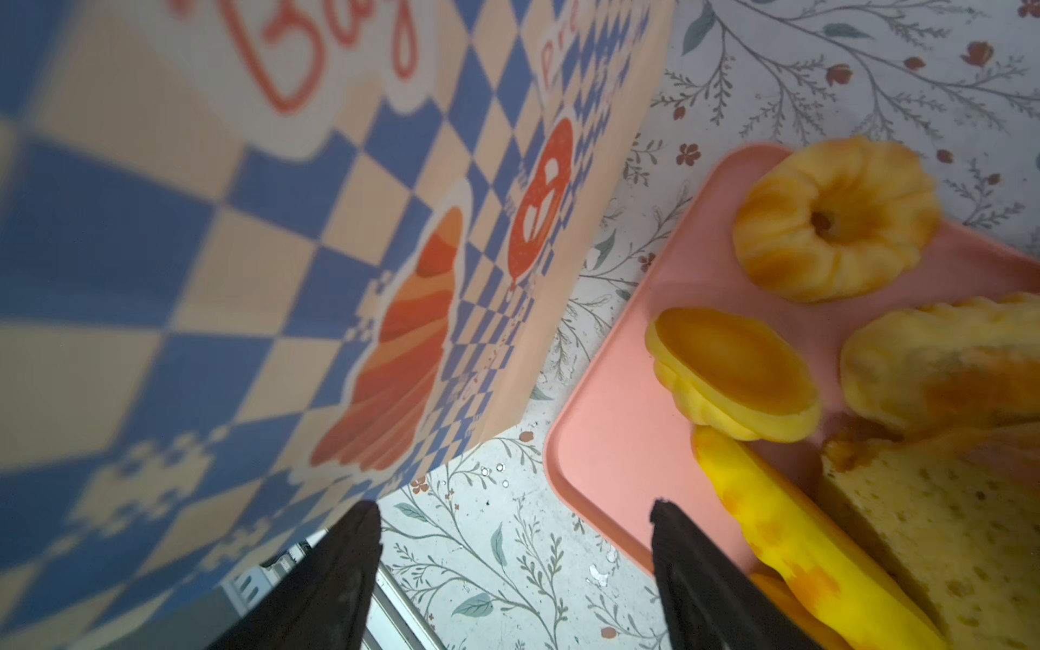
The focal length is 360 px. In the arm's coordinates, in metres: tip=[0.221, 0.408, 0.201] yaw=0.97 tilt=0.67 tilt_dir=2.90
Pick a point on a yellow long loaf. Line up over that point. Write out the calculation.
Yellow long loaf: at (788, 535)
Spot straight below the gripper: (577, 428)
Error right in the picture ~ 0.106 m
Error up in the picture ~ -0.039 m
Picture right, in the arm's axes = (cos(yaw), sin(yaw)) = (cos(0.97), sin(0.97)) = (0.565, 0.825)
Picture up, in the arm's axes = (-sin(yaw), cos(yaw)) = (-0.825, 0.565)
Move = error right * picture right + error up * picture up = 0.106 * (0.565, 0.825) + (-0.039) * (-0.825, 0.565) = (0.092, 0.065) m
New position = tip + move = (0.221, 0.408) + (0.092, 0.065) = (0.313, 0.473) m
Length of the move = sqrt(0.092**2 + 0.065**2) = 0.113 m
Already lined up (within 0.02 m)? 0.113 >= 0.02, so no
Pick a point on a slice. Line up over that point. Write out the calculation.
Slice: at (928, 523)
Spot straight below the gripper: (577, 428)
Error right in the picture ~ 0.160 m
Error up in the picture ~ -0.027 m
Picture right, in the arm's axes = (cos(yaw), sin(yaw)) = (cos(0.97), sin(0.97)) = (0.565, 0.825)
Picture up, in the arm's axes = (-sin(yaw), cos(yaw)) = (-0.825, 0.565)
Move = error right * picture right + error up * picture up = 0.160 * (0.565, 0.825) + (-0.027) * (-0.825, 0.565) = (0.113, 0.117) m
New position = tip + move = (0.221, 0.408) + (0.113, 0.117) = (0.334, 0.525) m
Length of the move = sqrt(0.113**2 + 0.117**2) = 0.163 m
Already lined up (within 0.02 m)? 0.163 >= 0.02, so no
